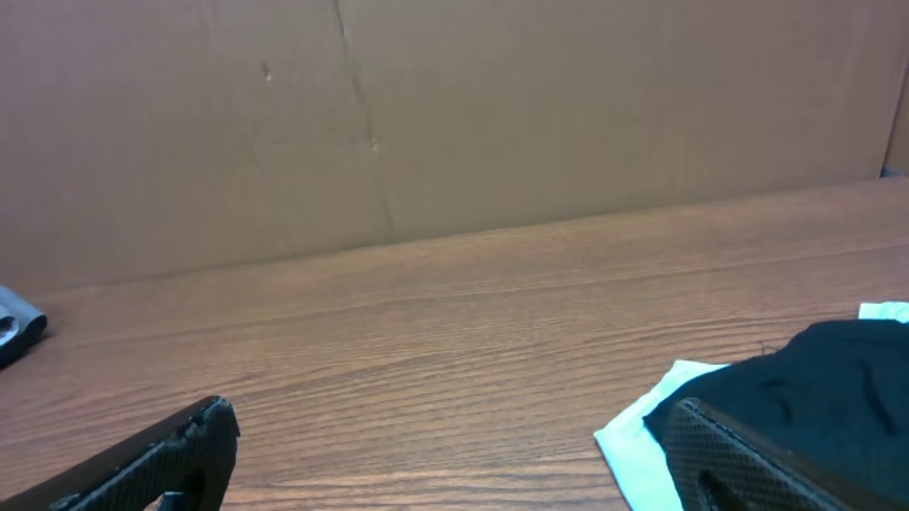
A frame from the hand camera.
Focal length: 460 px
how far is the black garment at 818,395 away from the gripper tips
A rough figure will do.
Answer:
Roughly 32 cm.
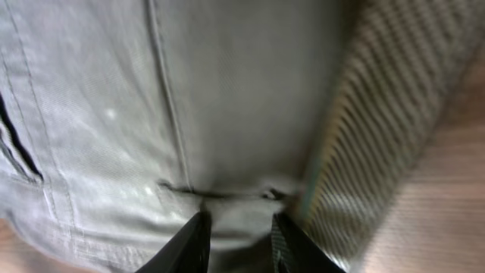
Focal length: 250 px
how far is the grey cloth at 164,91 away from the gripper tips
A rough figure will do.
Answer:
Roughly 6 cm.
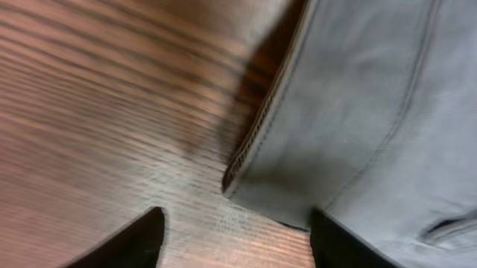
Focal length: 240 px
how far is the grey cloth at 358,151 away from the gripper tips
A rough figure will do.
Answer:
Roughly 8 cm.
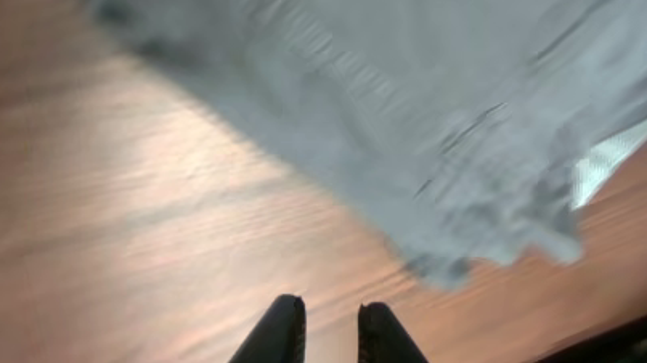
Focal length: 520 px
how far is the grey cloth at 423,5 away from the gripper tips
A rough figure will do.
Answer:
Roughly 15 cm.
